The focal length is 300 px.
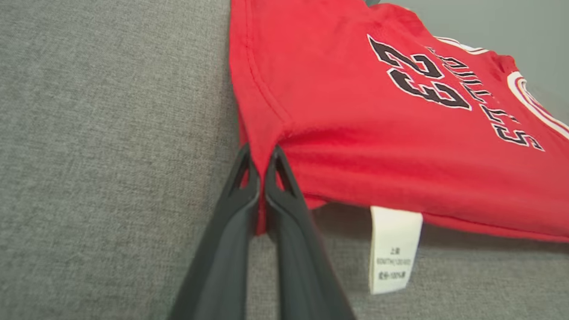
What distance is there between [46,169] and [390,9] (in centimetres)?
36.9

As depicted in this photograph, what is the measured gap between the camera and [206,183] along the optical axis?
0.437ft

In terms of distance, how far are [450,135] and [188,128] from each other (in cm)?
17.3

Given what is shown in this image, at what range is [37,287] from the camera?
9.0 cm

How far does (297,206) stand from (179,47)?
14.0 cm

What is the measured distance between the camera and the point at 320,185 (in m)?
0.132

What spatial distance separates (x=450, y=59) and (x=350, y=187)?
0.295 meters

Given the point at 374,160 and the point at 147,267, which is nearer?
the point at 147,267

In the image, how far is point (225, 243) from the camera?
6.5cm

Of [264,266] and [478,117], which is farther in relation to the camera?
[478,117]

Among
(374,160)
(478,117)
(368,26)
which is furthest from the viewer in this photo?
(368,26)

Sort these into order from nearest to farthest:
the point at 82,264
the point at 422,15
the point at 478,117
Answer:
the point at 82,264, the point at 478,117, the point at 422,15

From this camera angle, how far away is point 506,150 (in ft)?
0.800

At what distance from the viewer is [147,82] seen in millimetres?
147

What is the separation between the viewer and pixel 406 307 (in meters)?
0.148

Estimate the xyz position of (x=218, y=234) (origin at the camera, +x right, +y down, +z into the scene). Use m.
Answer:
(-0.015, 0.017, 0.066)

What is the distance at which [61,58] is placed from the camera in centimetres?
13.3

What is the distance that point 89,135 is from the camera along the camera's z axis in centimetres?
12.0

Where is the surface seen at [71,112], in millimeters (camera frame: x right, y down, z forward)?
(-97, -21, 121)

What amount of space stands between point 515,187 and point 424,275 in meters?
0.099

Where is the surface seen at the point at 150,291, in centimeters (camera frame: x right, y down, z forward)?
(-4.9, 4.8, 10.5)

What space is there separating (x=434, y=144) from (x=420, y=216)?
7.8 cm
